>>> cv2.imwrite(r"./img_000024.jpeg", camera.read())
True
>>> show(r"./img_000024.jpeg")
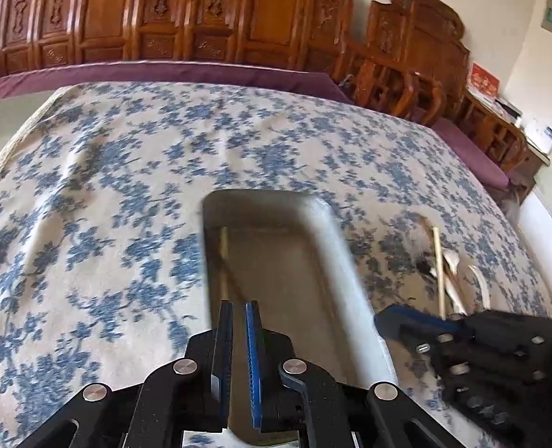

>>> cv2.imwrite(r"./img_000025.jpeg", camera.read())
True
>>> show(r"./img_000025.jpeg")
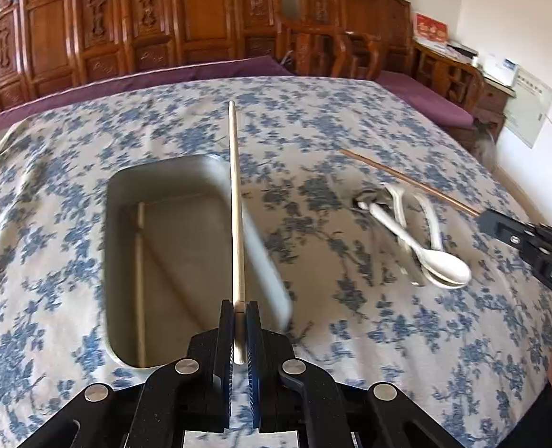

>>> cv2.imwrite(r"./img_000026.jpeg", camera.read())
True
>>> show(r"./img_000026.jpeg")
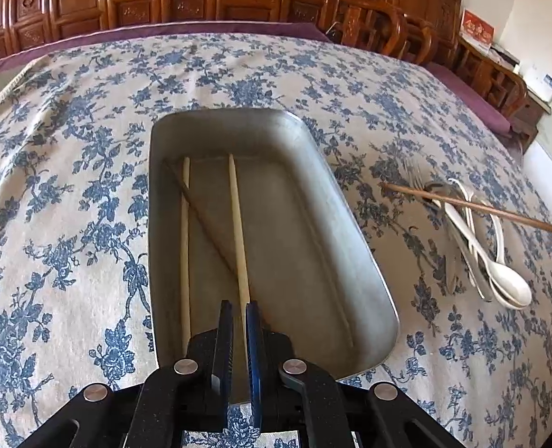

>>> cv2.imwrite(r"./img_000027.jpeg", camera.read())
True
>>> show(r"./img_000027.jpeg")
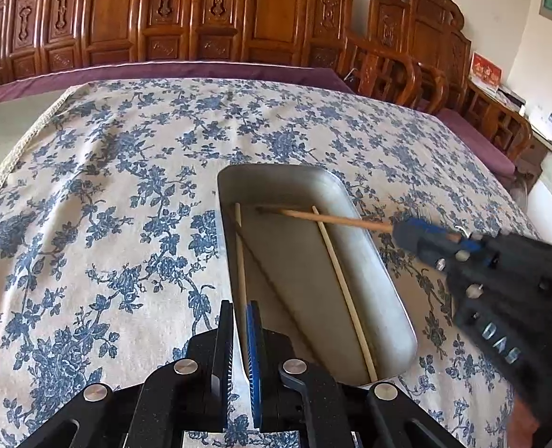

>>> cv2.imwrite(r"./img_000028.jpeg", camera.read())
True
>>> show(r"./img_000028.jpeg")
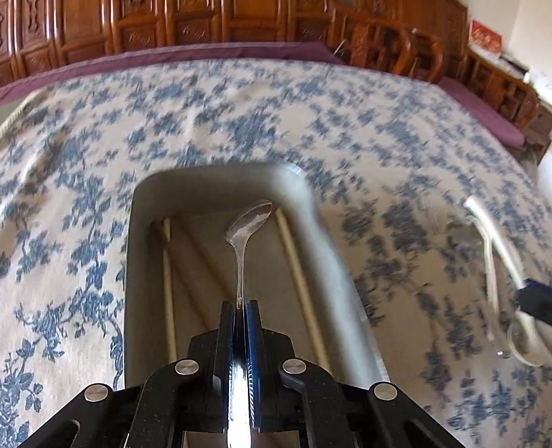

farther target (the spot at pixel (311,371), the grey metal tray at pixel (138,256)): grey metal tray at pixel (138,256)
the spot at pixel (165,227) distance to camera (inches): 8.8
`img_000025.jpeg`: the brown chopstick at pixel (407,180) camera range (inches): 16.0
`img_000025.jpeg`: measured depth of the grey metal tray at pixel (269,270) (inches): 8.3
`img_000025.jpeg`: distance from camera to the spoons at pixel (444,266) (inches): 10.7
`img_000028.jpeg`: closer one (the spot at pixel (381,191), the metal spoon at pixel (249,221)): metal spoon at pixel (249,221)
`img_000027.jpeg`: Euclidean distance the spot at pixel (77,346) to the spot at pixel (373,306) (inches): 9.5
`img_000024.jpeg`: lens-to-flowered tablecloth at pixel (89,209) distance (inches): 10.7
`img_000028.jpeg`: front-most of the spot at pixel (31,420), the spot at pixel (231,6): spot at pixel (31,420)
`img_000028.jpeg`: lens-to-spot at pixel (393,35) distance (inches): 27.8
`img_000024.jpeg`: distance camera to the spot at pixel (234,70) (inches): 39.5
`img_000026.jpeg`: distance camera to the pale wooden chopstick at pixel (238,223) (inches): 8.8
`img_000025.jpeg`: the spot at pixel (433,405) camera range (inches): 7.4
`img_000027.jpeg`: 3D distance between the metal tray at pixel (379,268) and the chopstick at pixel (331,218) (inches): 2.7
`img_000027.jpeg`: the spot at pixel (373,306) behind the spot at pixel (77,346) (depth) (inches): 2.4
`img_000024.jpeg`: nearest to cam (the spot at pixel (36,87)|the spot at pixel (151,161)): spot at pixel (151,161)
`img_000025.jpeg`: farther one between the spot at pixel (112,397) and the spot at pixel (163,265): spot at pixel (163,265)
